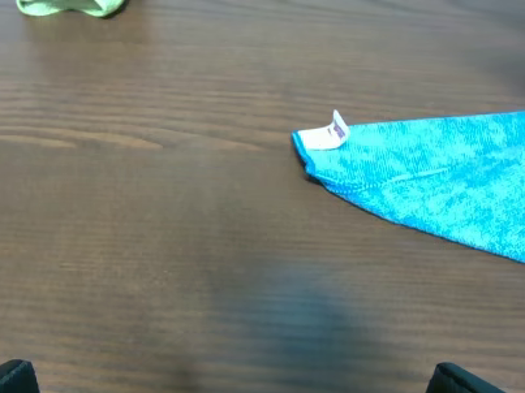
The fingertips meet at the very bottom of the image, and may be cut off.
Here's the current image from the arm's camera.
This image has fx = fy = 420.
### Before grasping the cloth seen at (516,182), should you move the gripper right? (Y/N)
Y

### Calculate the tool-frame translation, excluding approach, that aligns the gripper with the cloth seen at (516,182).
Shift 7.7 inches to the right and 0.8 inches down.

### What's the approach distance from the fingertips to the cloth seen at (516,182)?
Close to 8.0 inches.

